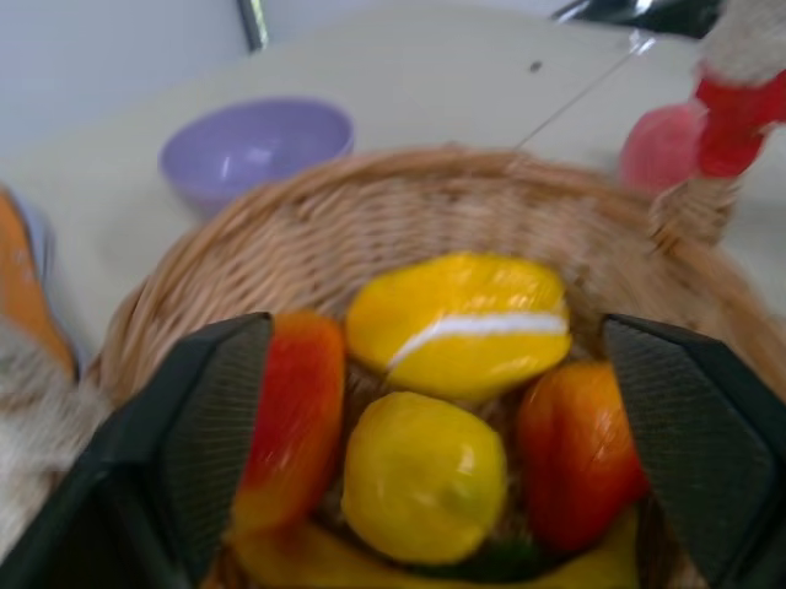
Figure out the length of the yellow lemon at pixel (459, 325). It comes to about 9.2 centimeters.
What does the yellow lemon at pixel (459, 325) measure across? About 5.9 centimeters, judging by the image.
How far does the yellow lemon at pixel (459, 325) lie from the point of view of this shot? 19.4 centimeters from the camera.
